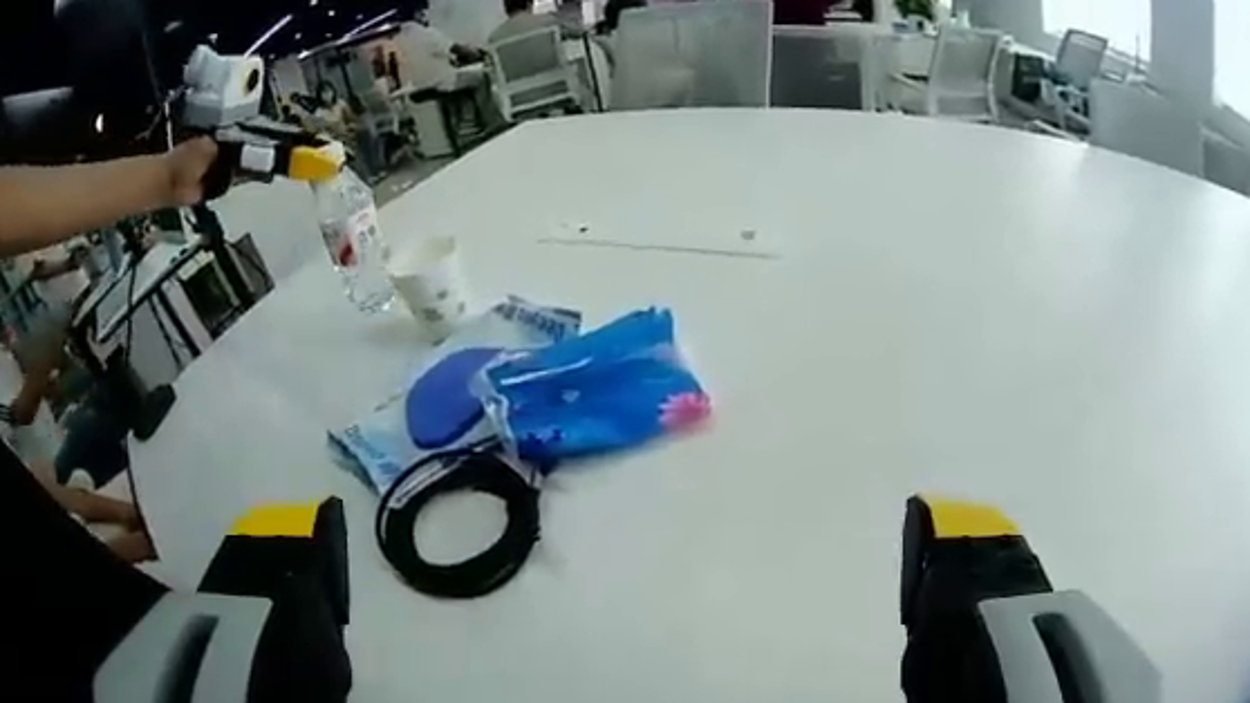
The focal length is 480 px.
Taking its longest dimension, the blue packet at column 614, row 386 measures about 5.4 in.
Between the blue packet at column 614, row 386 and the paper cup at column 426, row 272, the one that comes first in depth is the blue packet.
